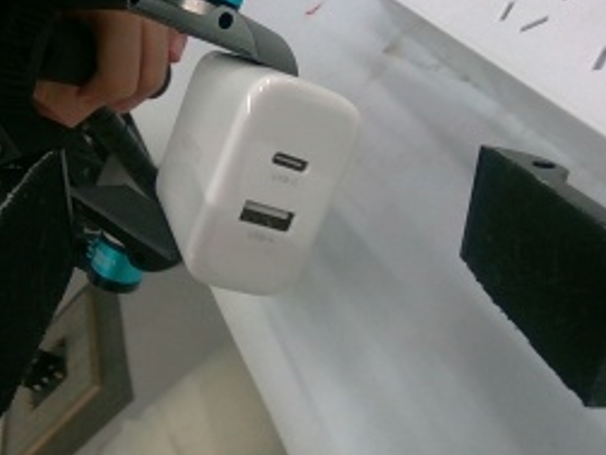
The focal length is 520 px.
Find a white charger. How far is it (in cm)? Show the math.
Pixel: (260, 140)
Edges: (212, 285), (285, 76)
Size in the image = √((285 − 212)² + (285 − 76)²) = 221 px
Physical size ≈ 4.7 cm
Distance = focal length × physical size ÷ size in the image = 520 × 4.7 ÷ 221 = 11.1 cm
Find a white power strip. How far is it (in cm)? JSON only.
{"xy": [583, 6], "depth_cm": 15.0}
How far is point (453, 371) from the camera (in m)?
0.151
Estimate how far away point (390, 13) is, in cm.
24.5
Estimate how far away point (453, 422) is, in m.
0.144
